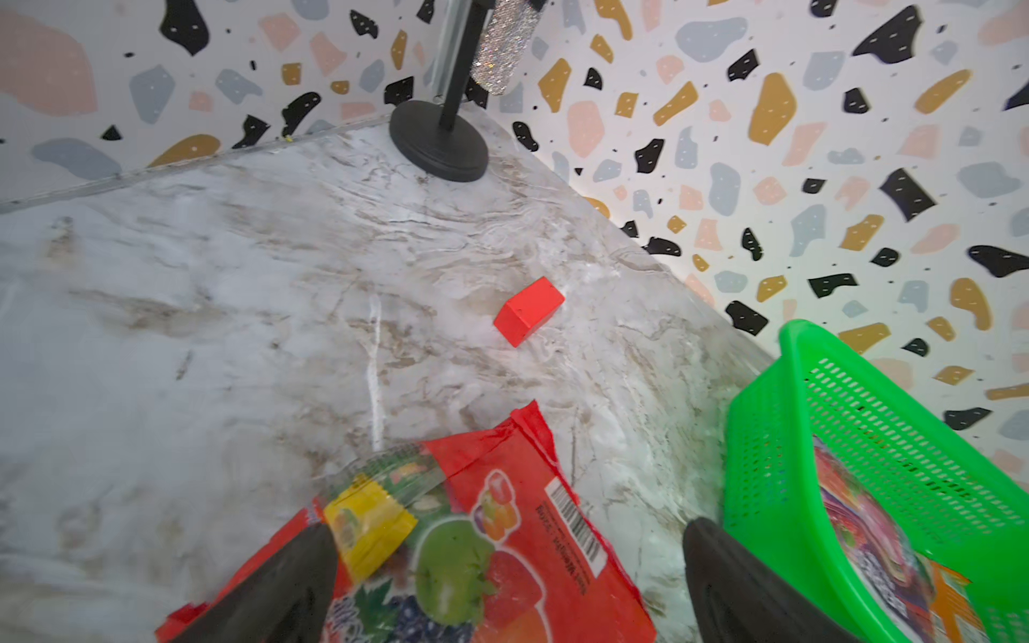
Operator: Ignoring horizontal offset, is the small red block @ (527, 311) down or up from the basket @ (919, 496) in the frame? Answer in JSON.
Robot: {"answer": "up"}
Operator: Does the small red block @ (527, 311) span less than 7 centimetres in width? Answer in JSON.
Robot: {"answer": true}
Operator: Measured against the basket @ (919, 496), does the small red block @ (527, 311) sit left or right in the frame? Answer in JSON.
Robot: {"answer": "left"}
